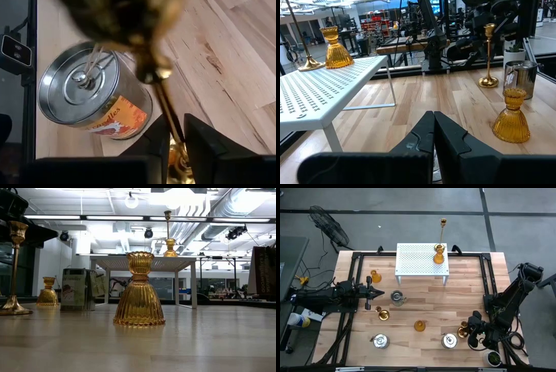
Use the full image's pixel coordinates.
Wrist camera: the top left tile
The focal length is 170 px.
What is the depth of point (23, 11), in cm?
38.7
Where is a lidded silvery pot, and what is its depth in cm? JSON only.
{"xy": [85, 95], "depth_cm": 14.4}
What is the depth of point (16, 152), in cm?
23.8
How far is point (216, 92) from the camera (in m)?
0.204
